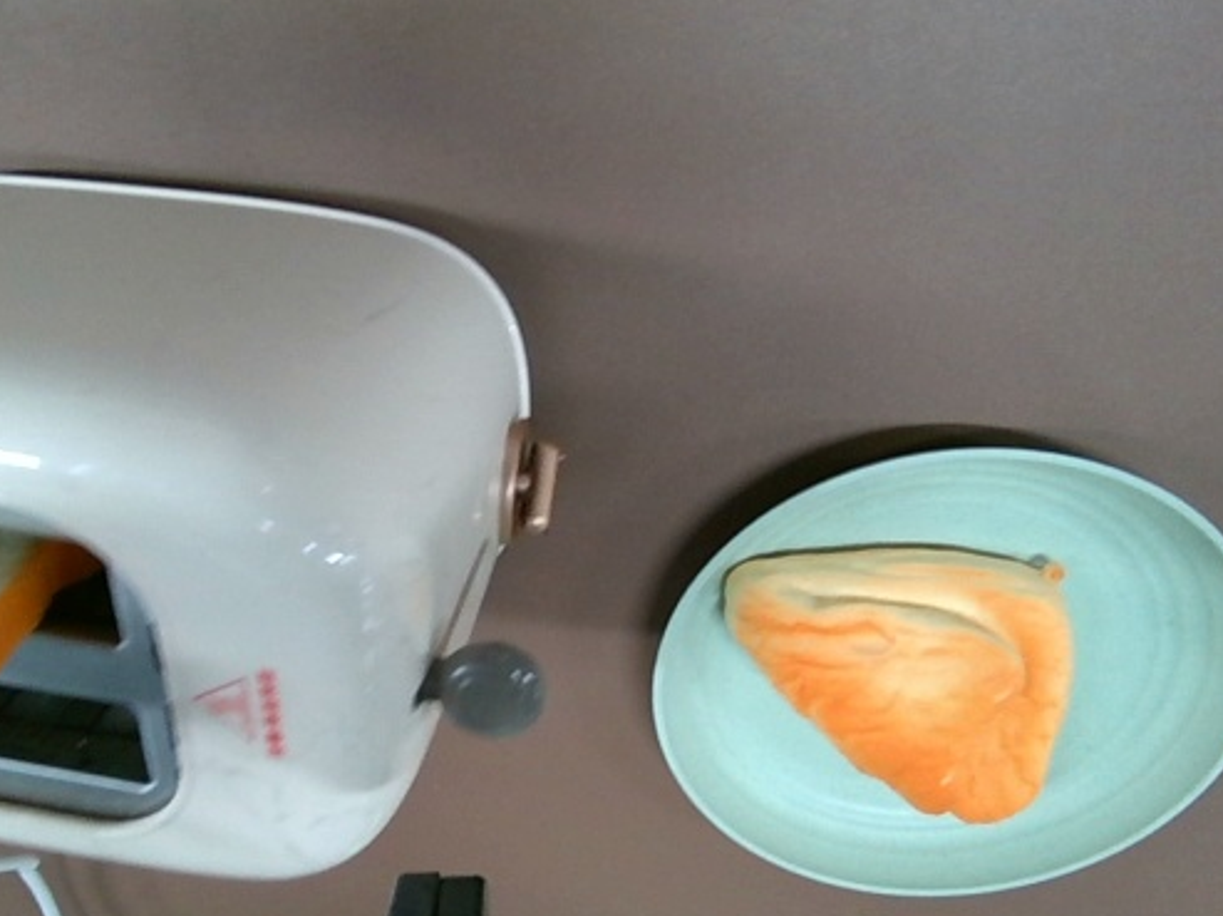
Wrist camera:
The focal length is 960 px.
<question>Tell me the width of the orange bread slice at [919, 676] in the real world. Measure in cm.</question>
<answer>9.8 cm</answer>
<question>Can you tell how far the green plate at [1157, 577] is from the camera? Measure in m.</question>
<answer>0.314 m</answer>
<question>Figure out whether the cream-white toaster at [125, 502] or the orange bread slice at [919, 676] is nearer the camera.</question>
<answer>The cream-white toaster</answer>
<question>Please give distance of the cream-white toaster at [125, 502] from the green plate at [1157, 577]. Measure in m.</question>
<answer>0.317 m</answer>
